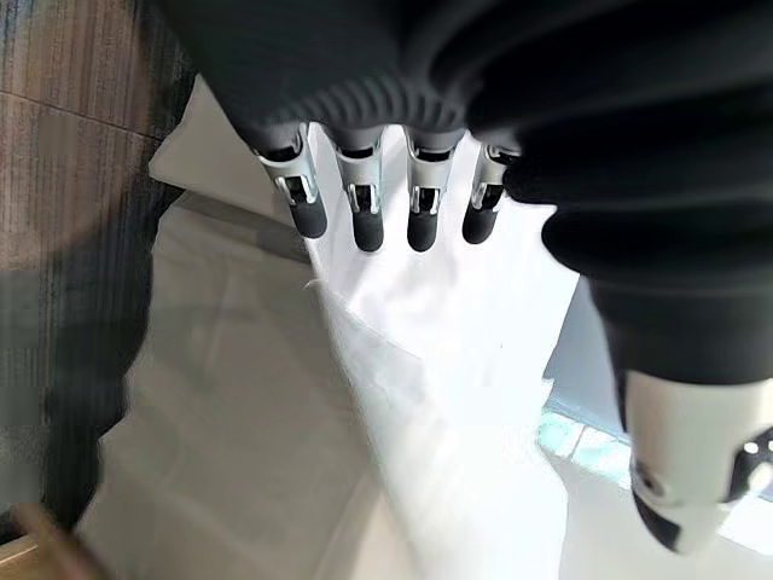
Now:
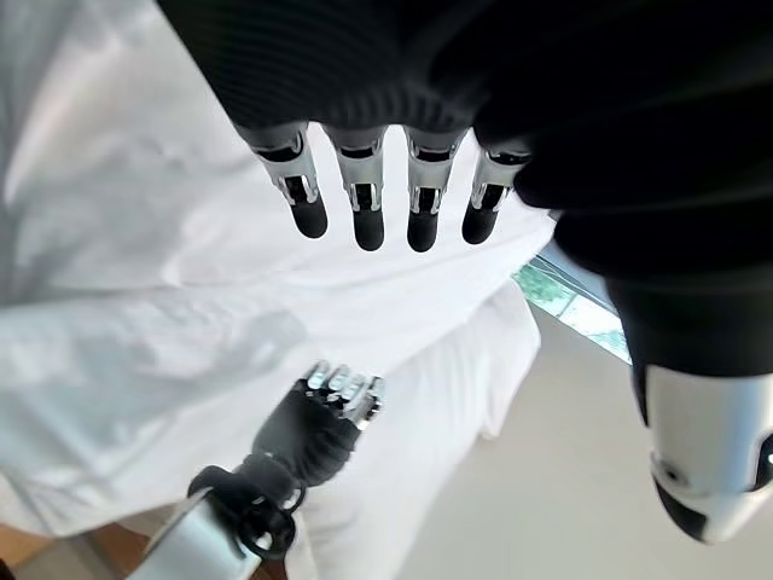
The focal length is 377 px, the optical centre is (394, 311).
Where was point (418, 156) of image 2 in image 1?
on the gripper
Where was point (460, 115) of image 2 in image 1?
on the gripper
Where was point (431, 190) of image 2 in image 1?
on the gripper
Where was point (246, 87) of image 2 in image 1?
on the gripper
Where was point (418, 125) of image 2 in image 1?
on the gripper
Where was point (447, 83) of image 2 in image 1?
on the gripper
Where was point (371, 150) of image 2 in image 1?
on the gripper
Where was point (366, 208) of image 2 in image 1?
on the gripper
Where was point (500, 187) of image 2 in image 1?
on the gripper
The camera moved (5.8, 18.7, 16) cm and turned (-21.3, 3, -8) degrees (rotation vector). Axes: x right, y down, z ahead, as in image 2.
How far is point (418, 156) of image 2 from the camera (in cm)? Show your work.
Match in image 1: it moves with the camera, so can't triangulate
Depth ≈ 13.9 cm
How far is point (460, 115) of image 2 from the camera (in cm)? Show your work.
Match in image 1: it moves with the camera, so can't triangulate
Depth ≈ 6.7 cm
